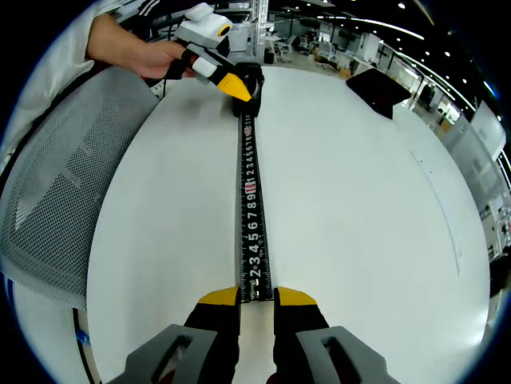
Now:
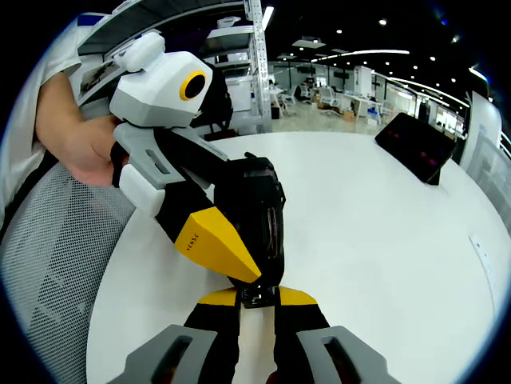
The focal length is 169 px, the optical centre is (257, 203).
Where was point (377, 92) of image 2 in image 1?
[381, 60]
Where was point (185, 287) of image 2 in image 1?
[204, 123]
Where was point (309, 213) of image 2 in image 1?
[279, 100]
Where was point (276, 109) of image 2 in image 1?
[271, 54]
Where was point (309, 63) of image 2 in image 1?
[314, 18]
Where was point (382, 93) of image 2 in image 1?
[386, 62]
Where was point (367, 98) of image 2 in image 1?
[368, 61]
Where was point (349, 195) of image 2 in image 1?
[307, 98]
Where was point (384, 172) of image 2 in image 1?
[341, 97]
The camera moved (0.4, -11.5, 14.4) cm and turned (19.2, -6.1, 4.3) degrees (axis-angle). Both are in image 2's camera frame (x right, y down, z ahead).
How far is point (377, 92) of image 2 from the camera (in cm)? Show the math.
In image 1: (381, 60)
Lens distortion: too large to triangulate
Estimated depth ≈ 337.9 cm
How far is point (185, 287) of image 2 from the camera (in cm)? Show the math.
In image 1: (204, 123)
Lens distortion: too large to triangulate
Estimated depth ≈ 13.5 cm
